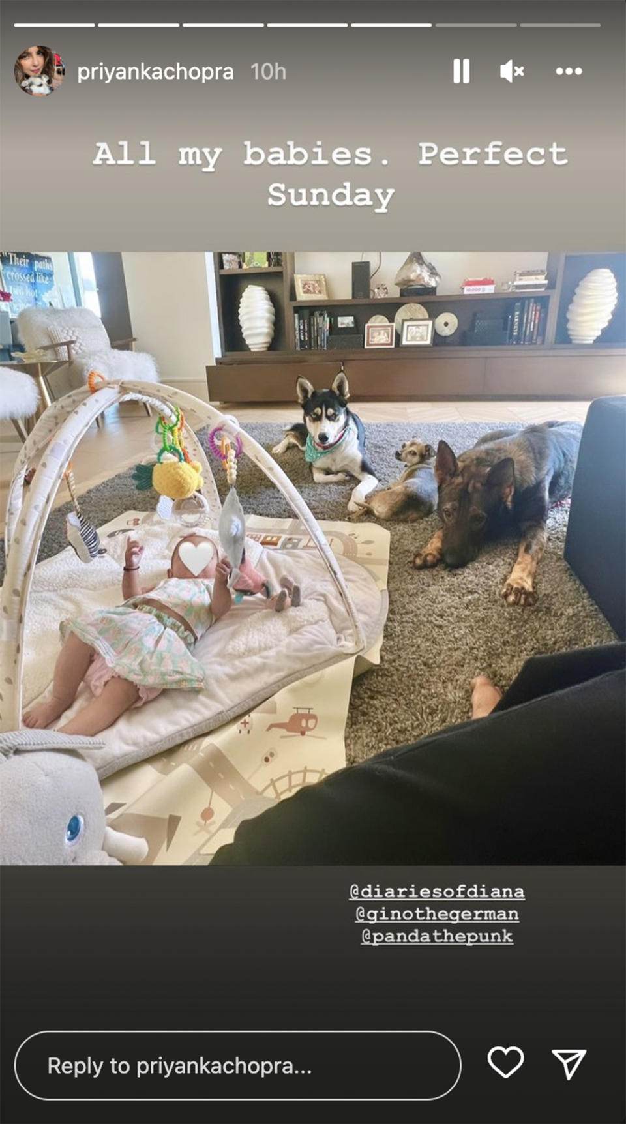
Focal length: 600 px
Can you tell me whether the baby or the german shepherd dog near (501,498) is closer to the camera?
The baby.
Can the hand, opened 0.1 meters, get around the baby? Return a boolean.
False
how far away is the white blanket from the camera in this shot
About 1.44 meters.
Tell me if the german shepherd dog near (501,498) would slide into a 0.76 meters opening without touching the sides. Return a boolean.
True
